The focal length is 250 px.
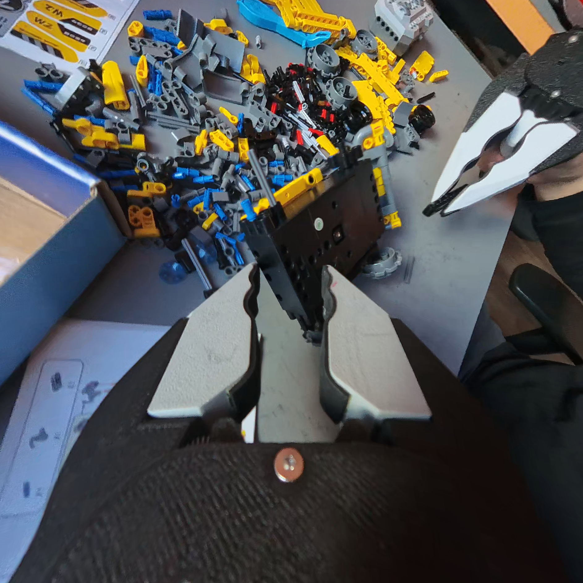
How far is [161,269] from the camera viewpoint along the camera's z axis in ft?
0.56

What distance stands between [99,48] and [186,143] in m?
0.10

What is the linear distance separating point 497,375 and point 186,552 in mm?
439

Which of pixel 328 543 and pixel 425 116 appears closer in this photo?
pixel 328 543

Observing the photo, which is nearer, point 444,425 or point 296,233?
point 444,425

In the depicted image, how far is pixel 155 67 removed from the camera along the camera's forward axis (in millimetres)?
201

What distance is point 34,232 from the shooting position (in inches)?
5.73

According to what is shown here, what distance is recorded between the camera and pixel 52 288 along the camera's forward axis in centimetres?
12.0

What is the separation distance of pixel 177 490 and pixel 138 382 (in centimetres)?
3.4

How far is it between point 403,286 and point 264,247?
17.2cm

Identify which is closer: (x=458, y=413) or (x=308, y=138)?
(x=458, y=413)

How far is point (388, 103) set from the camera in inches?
12.03

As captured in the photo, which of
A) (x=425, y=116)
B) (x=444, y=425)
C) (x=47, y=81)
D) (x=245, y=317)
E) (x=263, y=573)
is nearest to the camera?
(x=263, y=573)

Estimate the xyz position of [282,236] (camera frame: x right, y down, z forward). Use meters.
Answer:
(-0.005, -0.029, 0.131)

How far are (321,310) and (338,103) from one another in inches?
9.57

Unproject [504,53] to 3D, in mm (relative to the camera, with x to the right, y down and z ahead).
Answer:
(381, -426, 443)

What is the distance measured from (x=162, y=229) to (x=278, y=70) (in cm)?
20.7

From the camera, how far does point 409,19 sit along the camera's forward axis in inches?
12.30

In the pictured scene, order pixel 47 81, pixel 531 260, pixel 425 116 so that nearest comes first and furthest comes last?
pixel 47 81
pixel 425 116
pixel 531 260

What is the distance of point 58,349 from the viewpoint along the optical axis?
0.462 feet

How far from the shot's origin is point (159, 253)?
17.4 cm

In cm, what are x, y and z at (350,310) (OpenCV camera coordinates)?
(2.3, 0.7, 9.7)

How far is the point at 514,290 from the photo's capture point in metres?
0.40
